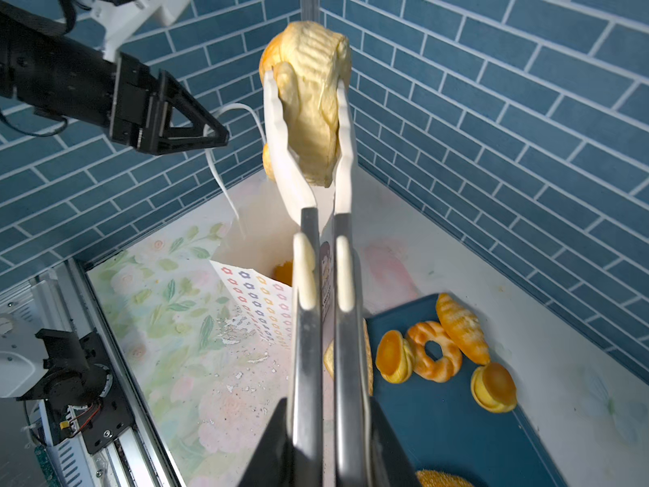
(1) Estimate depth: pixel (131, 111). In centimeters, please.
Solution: ~23.0 cm.
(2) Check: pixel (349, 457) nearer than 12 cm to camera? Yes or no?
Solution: Yes.
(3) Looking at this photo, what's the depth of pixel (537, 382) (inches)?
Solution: ~19.8 in.
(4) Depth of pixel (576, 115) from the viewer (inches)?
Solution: ~16.2 in.
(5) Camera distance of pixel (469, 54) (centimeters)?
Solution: ~47.6 cm.
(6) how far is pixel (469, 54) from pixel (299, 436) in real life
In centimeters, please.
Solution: ~59.0 cm.
